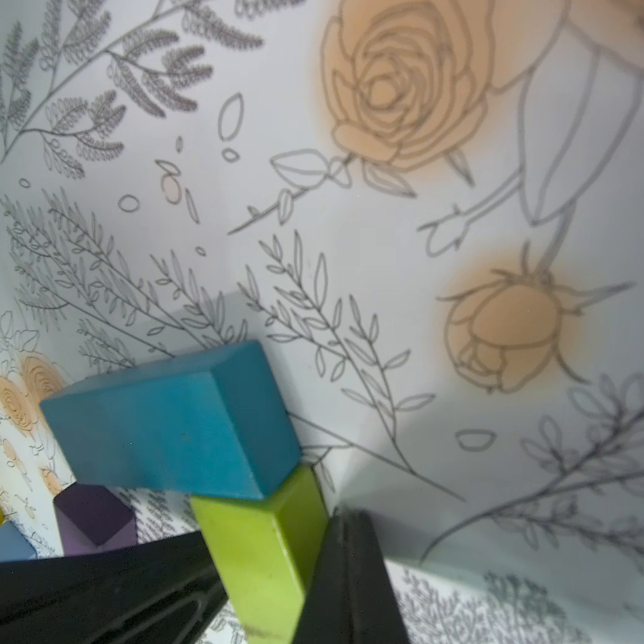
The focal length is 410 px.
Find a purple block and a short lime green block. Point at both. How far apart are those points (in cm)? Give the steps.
Purple block: at (94, 520), depth ≈ 15.2 cm
Short lime green block: at (265, 535), depth ≈ 9.0 cm
Difference across the image ≈ 8.0 cm
Depth difference = 15.2 - 9.0 = 6.2 cm
Total distance = sqrt(difference across the image^2 + depth difference^2) = sqrt(8.0^2 + 6.2^2) = 10.1 cm
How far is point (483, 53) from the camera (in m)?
0.05
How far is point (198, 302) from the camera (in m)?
0.10
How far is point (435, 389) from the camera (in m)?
0.07
